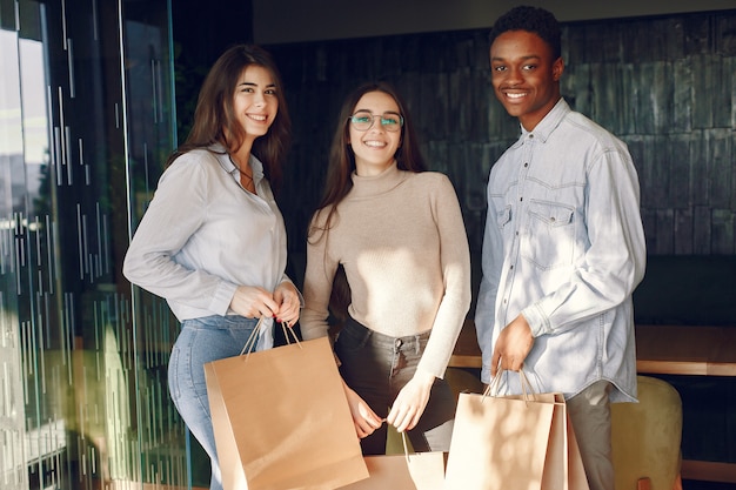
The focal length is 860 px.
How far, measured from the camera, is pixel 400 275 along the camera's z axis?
213cm

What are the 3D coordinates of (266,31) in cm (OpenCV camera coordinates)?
(-61, -128, 516)

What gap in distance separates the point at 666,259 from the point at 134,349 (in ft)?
9.23

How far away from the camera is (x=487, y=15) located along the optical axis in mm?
4797

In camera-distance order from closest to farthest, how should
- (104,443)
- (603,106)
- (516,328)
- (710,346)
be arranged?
1. (516,328)
2. (104,443)
3. (710,346)
4. (603,106)

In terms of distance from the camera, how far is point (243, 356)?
1881 mm

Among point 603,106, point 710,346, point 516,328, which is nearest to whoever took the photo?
point 516,328

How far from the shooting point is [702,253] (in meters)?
4.62

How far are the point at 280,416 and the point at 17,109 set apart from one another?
98 cm

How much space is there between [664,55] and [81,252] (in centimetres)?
342

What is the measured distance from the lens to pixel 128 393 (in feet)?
8.18

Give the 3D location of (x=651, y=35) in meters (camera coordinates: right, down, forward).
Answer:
(1.51, -1.11, 4.57)

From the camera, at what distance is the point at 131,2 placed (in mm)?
2457

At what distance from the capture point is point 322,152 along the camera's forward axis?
5.17m

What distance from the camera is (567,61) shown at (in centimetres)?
469

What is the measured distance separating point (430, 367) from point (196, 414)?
0.56m

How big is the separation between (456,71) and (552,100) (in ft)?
9.65

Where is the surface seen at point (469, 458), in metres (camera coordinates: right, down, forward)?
(0.23, 0.48, 1.92)

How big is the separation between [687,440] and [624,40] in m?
2.11

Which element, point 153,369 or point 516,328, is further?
point 153,369

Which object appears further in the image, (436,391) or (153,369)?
(153,369)

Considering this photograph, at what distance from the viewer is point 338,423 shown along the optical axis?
2008 millimetres

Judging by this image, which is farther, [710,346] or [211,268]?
[710,346]
